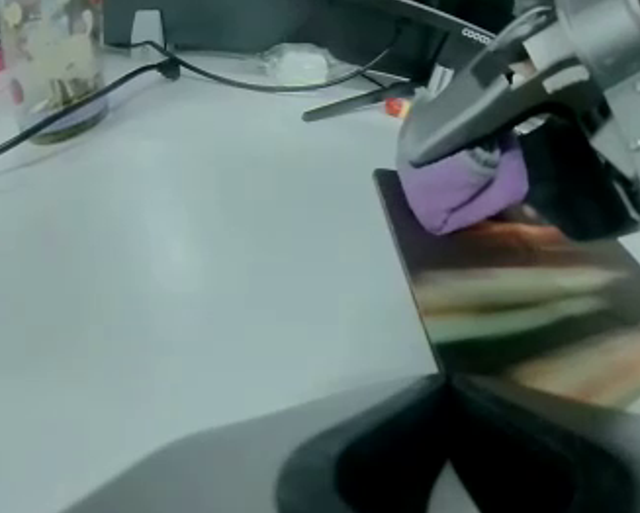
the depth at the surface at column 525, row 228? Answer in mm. 182 millimeters.
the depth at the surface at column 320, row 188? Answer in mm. 191 millimeters.
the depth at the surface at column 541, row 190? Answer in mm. 128 millimeters.
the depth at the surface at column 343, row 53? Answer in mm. 334 millimeters.
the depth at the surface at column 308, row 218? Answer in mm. 172 millimeters.
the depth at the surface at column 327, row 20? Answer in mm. 279 millimeters.
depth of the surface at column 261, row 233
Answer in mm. 161 millimeters.
